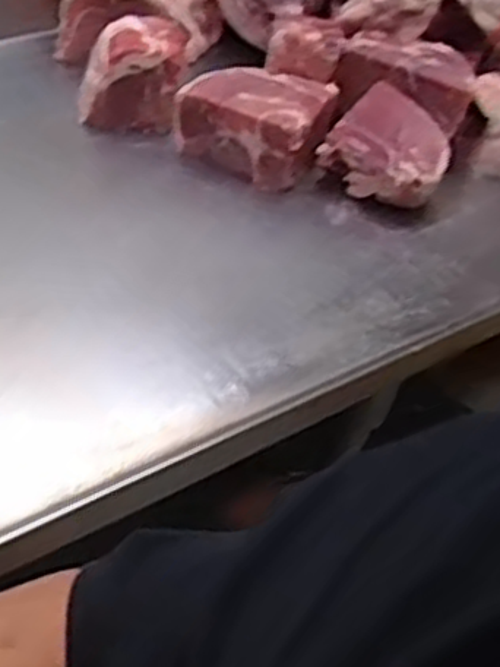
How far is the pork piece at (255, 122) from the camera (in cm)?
109.1
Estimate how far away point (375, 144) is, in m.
1.056
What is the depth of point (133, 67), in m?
1.070
